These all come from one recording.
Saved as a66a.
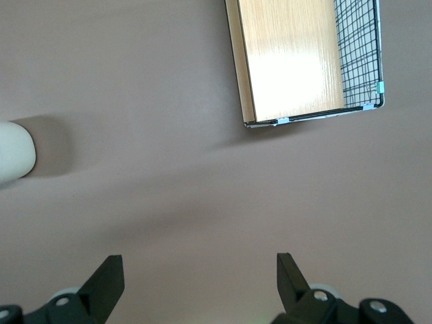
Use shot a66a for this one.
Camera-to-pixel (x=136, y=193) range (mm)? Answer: 612 mm
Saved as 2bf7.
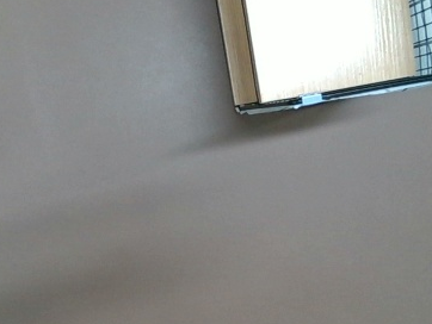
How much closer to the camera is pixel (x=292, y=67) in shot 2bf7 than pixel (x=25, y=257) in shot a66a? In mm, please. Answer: 165 mm
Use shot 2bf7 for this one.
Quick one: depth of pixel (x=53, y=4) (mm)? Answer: 571 mm
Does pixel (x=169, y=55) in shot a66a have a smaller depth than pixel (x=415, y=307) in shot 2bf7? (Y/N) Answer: Y
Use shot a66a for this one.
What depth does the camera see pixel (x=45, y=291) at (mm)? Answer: 628 mm
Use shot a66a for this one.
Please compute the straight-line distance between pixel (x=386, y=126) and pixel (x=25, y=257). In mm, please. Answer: 924 mm
